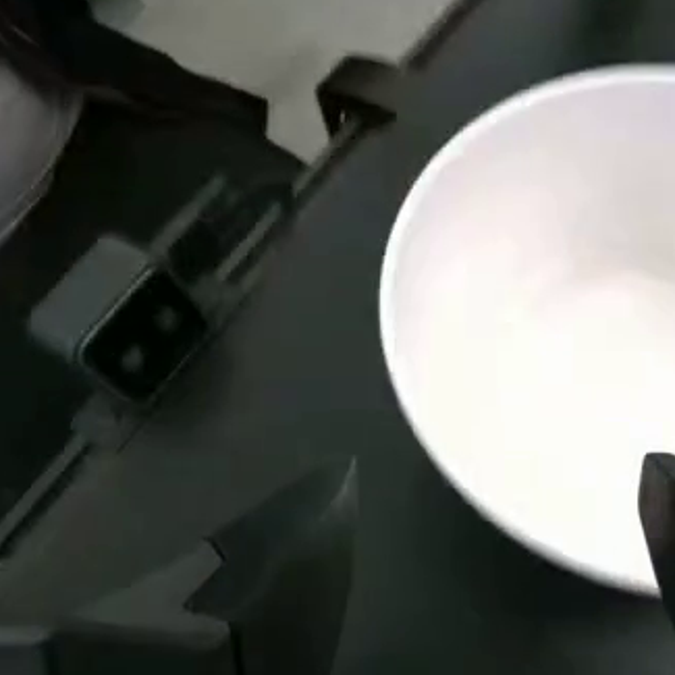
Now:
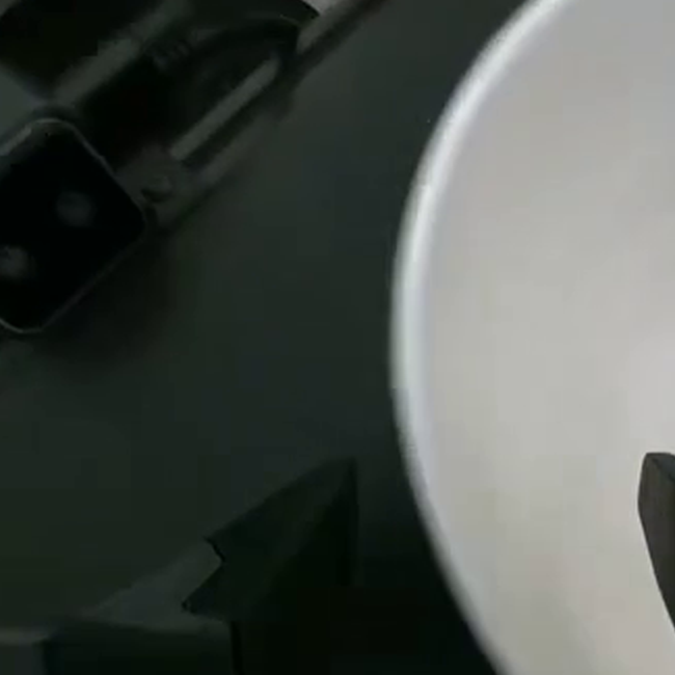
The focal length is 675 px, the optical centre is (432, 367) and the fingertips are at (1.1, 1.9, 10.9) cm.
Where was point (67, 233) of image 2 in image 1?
[162, 335]
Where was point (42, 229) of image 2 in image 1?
[148, 334]
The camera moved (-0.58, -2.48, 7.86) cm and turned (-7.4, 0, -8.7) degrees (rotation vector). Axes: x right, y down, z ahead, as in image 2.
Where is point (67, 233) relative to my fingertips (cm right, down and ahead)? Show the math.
In image 1: (162, 335)
Lens distortion: small
With the camera's turn undone = (162, 335) rotated by (7.4, 0, 8.7) degrees = (172, 205)
Shift in x = 172 − 67 = 105 px
Pixels from centre = 172 − 432 = -260 px
Depth = (focal length × move right − pixels from centre × move ahead) ÷ shift = (675 × (-0.58) − (-260) × 7.86) ÷ 105 = (-391.5 − (-2043.6)) ÷ 105 = 1652.1 ÷ 105 = 15.7 cm
Right of the camera = (x − centre x) × depth ÷ focal length = (67 − 432) × 15.7 ÷ 675 = -8.5 cm
Down from the camera = (y − centre y) × depth ÷ focal length = (233 − 367) × 15.7 ÷ 675 = -3.1 cm
Offset = (right, down, depth) − fingertips = (-8.5, -3.1, 15.7) − (1.1, 1.9, 10.9) = (-9.6, -5.0, 4.8) cm
Between the fingers? no
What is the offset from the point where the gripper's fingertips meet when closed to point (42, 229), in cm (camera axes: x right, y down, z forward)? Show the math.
In image 1: (148, 334)
Lens distortion: small
With the camera's turn undone = (148, 334) rotated by (7.4, 0, 8.7) degrees = (158, 202)
Shift in x = 158 − 42 = 116 px
Pixels from centre = 158 − 432 = -274 px
Depth = (focal length × move right − pixels from centre × move ahead) ÷ shift = (675 × (-0.58) − (-274) × 7.86) ÷ 116 = (-391.5 − (-2153.64)) ÷ 116 = 1762.14 ÷ 116 = 15.2 cm
Right of the camera = (x − centre x) × depth ÷ focal length = (42 − 432) × 15.2 ÷ 675 = -8.8 cm
Down from the camera = (y − centre y) × depth ÷ focal length = (229 − 367) × 15.2 ÷ 675 = -3.1 cm
Offset = (right, down, depth) − fingertips = (-8.8, -3.1, 15.2) − (1.1, 1.9, 10.9) = (-9.9, -5.0, 4.3) cm
Between the fingers? no
